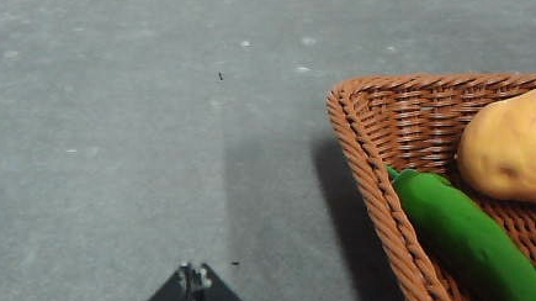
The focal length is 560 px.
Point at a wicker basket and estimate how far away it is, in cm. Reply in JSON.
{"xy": [370, 170], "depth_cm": 26.9}
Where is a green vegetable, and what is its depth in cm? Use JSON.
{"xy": [493, 268], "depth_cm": 24.3}
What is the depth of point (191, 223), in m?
0.34
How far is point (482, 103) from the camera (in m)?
0.35
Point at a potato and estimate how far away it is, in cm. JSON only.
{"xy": [529, 146], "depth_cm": 29.1}
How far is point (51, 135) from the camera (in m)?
0.43
